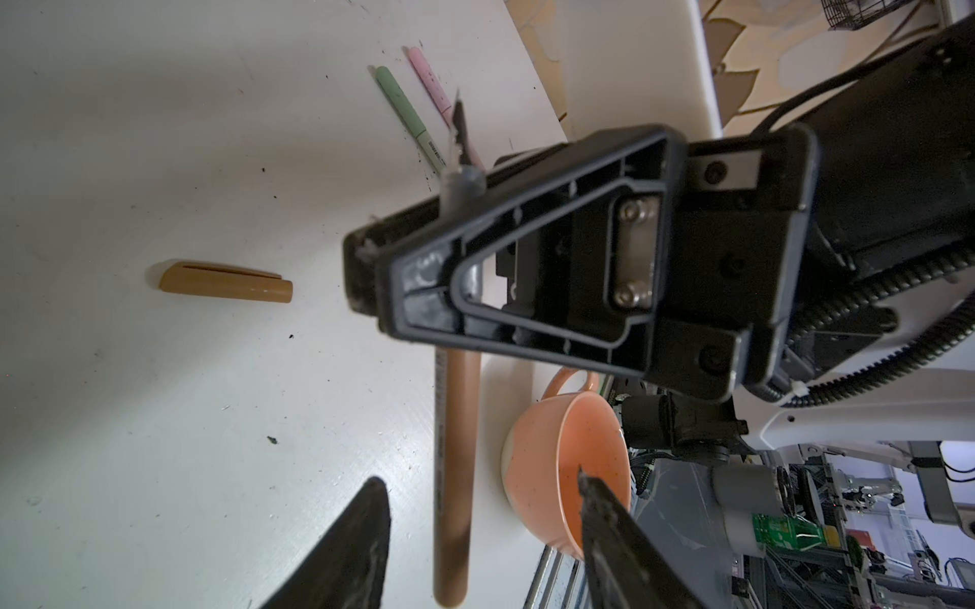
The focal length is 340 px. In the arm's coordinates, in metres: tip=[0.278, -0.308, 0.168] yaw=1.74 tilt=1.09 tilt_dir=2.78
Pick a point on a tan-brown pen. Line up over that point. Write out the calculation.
Tan-brown pen: pixel (462, 178)
Spot straight below the gripper: (299, 481)
Gap right in the picture: about -0.037 m, ignoring height (the point only appears right of the landing spot because of the viewpoint)
Gap up in the picture: about 0.062 m
Picture right, in the arm's axes = (cos(yaw), sin(yaw)) = (cos(1.74), sin(1.74)) = (-0.168, 0.986)
Picture up, in the arm's axes = (-sin(yaw), cos(yaw)) = (-0.986, -0.168)
Move = gap right * picture right + gap up * picture up = -0.037 * (-0.168, 0.986) + 0.062 * (-0.986, -0.168) = (-0.055, -0.047) m
Target = tip + move = (0.278, -0.308) + (-0.055, -0.047) = (0.223, -0.355) m
Distance to move = sqrt((-0.055)^2 + (-0.047)^2) = 0.072 m
Lined up to begin with (within 0.02 m)? 0.072 >= 0.02, so no
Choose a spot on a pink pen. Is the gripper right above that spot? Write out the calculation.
Pink pen: pixel (414, 54)
Spot straight below the gripper: (299, 481)
Gap right in the picture: about 0.027 m
Gap up in the picture: about 0.355 m
Picture right, in the arm's axes = (cos(yaw), sin(yaw)) = (cos(1.74), sin(1.74)) = (-0.168, 0.986)
Picture up, in the arm's axes = (-sin(yaw), cos(yaw)) = (-0.986, -0.168)
Move = gap right * picture right + gap up * picture up = 0.027 * (-0.168, 0.986) + 0.355 * (-0.986, -0.168) = (-0.355, -0.033) m
Target = tip + move = (0.278, -0.308) + (-0.355, -0.033) = (-0.077, -0.341) m
Distance to move = sqrt((-0.355)^2 + (-0.033)^2) = 0.357 m
Lined up (within 0.02 m)? 0.357 >= 0.02, so no
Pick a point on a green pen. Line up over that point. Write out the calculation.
Green pen: pixel (394, 94)
Spot straight below the gripper: (299, 481)
Gap right in the picture: about 0.014 m
Gap up in the picture: about 0.290 m
Picture right, in the arm's axes = (cos(yaw), sin(yaw)) = (cos(1.74), sin(1.74)) = (-0.168, 0.986)
Picture up, in the arm's axes = (-sin(yaw), cos(yaw)) = (-0.986, -0.168)
Move = gap right * picture right + gap up * picture up = 0.014 * (-0.168, 0.986) + 0.290 * (-0.986, -0.168) = (-0.288, -0.035) m
Target = tip + move = (0.278, -0.308) + (-0.288, -0.035) = (-0.010, -0.343) m
Distance to move = sqrt((-0.288)^2 + (-0.035)^2) = 0.290 m
Lined up to begin with (within 0.02 m)? 0.290 >= 0.02, so no
